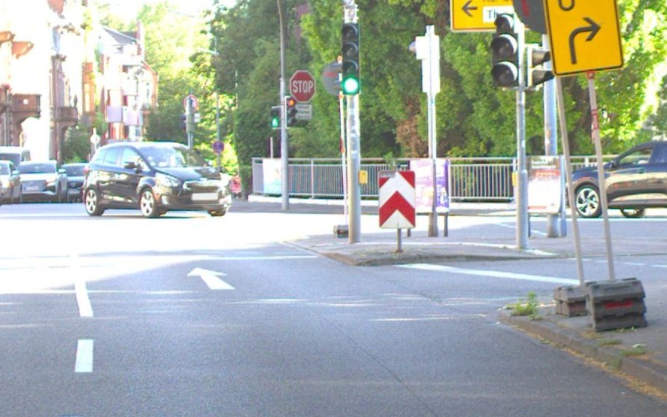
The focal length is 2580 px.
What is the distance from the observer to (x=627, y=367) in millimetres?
15842

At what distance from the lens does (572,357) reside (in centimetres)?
1643

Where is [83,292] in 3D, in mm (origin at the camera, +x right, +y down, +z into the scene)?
(-2232, 744, 23053)

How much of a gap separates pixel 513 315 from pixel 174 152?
34.7 m

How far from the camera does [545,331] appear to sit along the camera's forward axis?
61.7 ft

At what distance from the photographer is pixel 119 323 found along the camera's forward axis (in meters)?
19.3

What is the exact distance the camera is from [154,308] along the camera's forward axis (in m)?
21.1

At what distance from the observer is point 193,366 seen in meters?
16.0

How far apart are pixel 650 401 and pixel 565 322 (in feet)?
17.5

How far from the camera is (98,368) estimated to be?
15.9 m

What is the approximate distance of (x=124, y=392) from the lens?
14434 millimetres

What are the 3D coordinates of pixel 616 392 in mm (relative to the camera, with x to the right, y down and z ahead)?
(1576, 1019, 14369)

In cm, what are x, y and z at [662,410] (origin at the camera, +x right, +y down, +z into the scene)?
(173, 105, 1351)

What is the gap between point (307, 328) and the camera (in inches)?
756

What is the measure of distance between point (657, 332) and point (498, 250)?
13.3 metres
